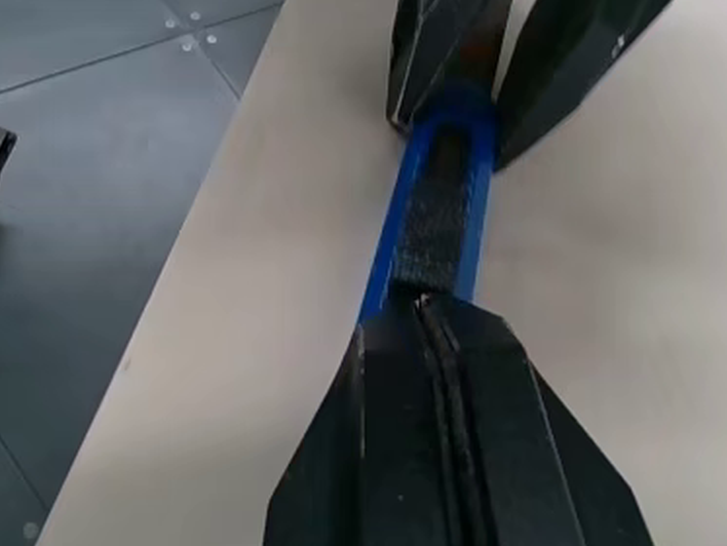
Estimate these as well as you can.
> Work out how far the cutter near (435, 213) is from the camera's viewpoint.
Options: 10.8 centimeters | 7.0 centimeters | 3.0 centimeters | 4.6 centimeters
10.8 centimeters
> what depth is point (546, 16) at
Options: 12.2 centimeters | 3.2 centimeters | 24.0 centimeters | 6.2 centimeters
12.2 centimeters
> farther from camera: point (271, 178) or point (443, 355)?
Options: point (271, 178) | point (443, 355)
point (271, 178)
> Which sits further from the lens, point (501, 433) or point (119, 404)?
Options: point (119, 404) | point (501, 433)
point (119, 404)
